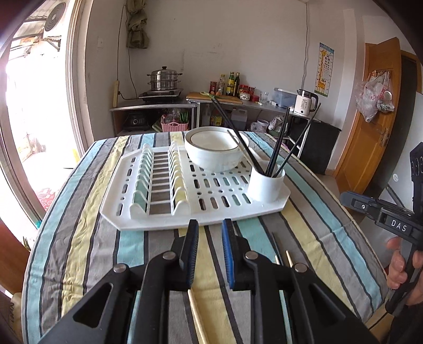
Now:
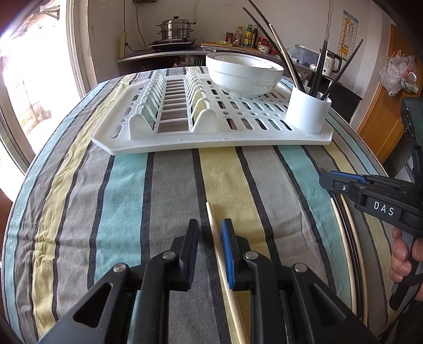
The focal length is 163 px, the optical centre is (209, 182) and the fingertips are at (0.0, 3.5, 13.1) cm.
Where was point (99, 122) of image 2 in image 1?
[103, 196]
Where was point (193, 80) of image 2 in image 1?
[174, 157]
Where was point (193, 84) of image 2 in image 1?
[175, 164]
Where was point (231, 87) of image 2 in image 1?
[205, 166]
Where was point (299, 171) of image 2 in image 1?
[250, 238]
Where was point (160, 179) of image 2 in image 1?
[154, 249]
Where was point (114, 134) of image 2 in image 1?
[117, 210]
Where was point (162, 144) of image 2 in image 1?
[153, 226]
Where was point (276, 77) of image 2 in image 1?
[241, 155]
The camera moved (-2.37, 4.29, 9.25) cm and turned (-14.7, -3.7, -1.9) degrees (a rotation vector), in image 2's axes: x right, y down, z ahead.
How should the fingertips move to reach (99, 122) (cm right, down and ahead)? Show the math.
In image 1: (103, 196)
Lens distortion: too large to triangulate
Estimated depth ≈ 19.3 cm
Right of the camera ≈ -16.5 cm
Down from the camera ≈ -9.0 cm
From the fingertips = (right, down, depth) - fingertips = (-16.5, -9.0, 19.3) - (0.0, 3.5, 13.1) = (-16.5, -12.5, 6.2) cm
Between the fingers? no
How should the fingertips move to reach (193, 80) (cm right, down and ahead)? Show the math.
In image 1: (174, 157)
Lens distortion: too large to triangulate
Estimated depth ≈ 26.1 cm
Right of the camera ≈ -2.8 cm
Down from the camera ≈ -19.1 cm
From the fingertips = (right, down, depth) - fingertips = (-2.8, -19.1, 26.1) - (0.0, 3.5, 13.1) = (-2.8, -22.6, 13.0) cm
Between the fingers? no
